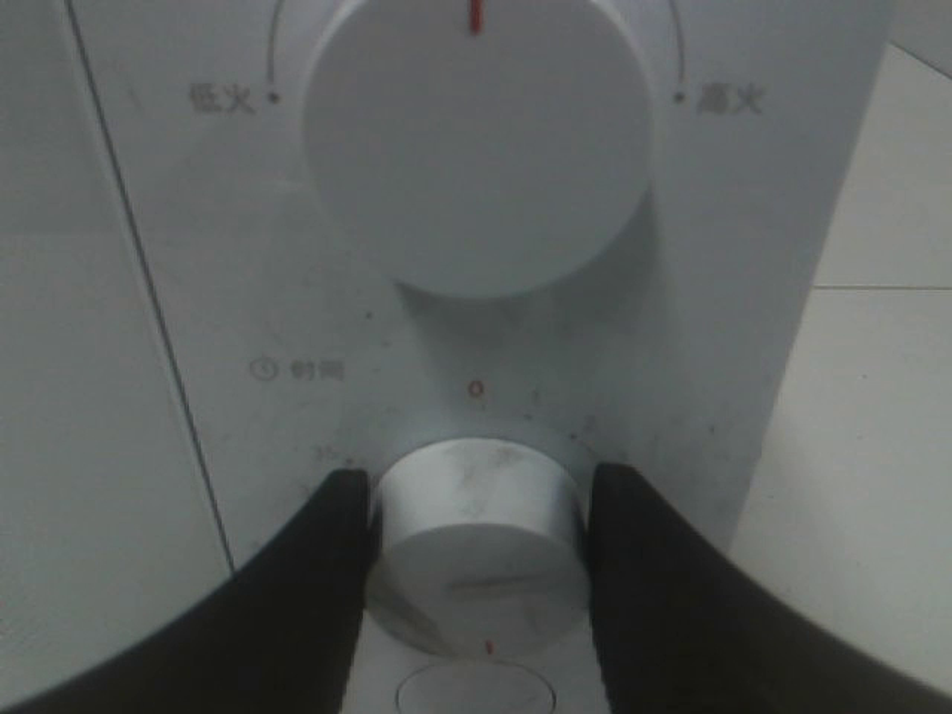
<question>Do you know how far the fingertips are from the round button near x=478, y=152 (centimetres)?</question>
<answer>6.6 centimetres.</answer>
